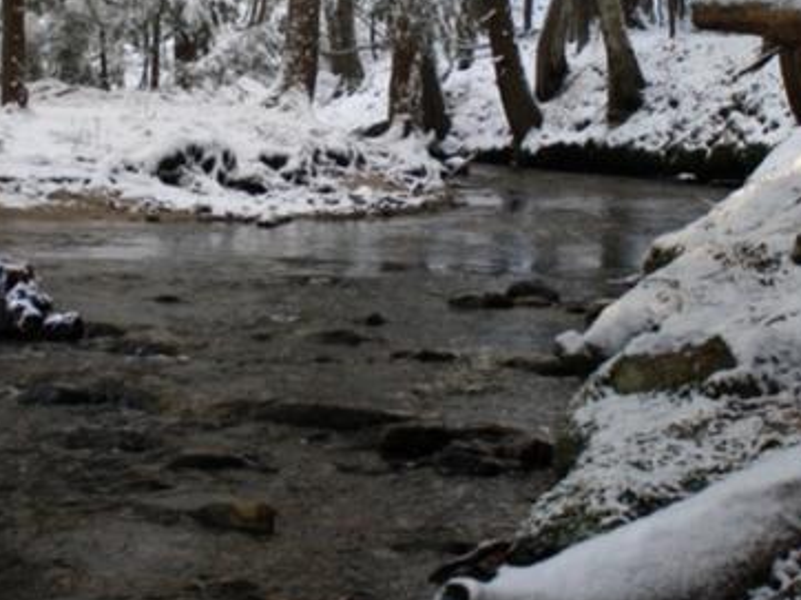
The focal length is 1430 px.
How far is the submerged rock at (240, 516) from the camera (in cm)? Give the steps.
Edges: (190, 511), (277, 524)
True span ≈ 31.6 cm
Apparent span = √((277 − 190)² + (524 − 511)²) = 88 px
Distance from the camera = focal length × true span / apparent span = 1430 × 31.6 / 88 = 513.5 cm
